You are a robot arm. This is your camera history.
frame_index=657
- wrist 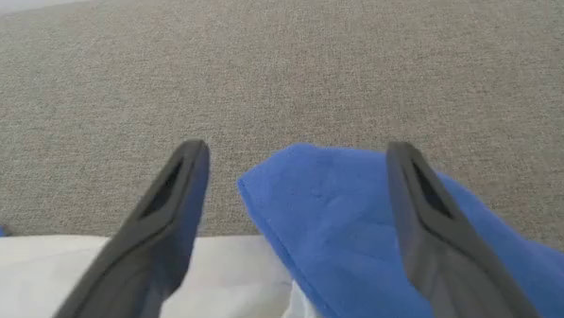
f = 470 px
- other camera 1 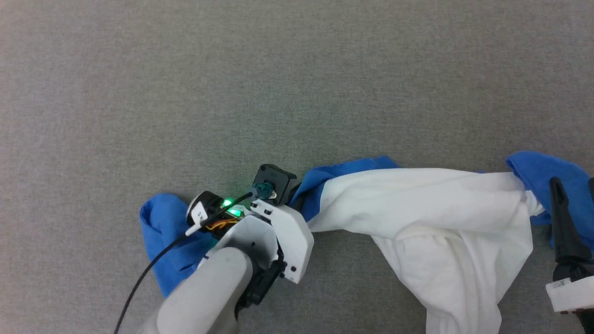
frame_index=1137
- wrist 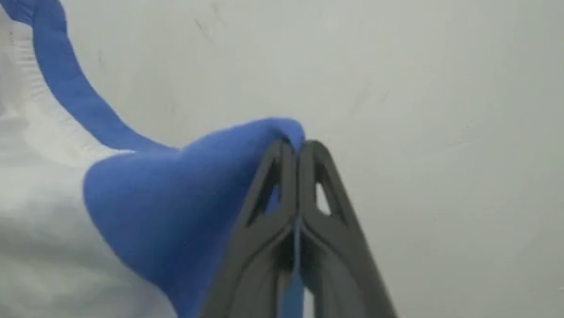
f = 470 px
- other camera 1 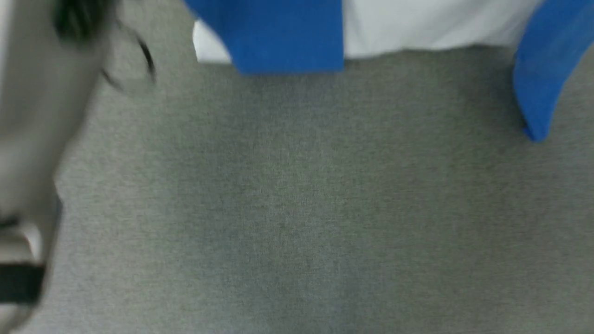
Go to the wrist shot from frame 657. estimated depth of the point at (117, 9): 0.401 metres
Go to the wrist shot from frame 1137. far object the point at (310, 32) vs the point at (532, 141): The point at (310, 32)
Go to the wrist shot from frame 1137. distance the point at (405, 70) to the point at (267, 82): 0.122 metres
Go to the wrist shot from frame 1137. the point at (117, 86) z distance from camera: 0.502 metres
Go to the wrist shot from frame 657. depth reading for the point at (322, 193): 0.162 metres
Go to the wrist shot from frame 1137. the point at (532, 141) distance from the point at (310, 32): 0.186 metres
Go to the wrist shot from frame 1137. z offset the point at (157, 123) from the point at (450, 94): 0.154 metres
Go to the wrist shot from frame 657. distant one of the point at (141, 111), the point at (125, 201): The point at (141, 111)
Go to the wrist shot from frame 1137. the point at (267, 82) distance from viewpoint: 0.408 metres
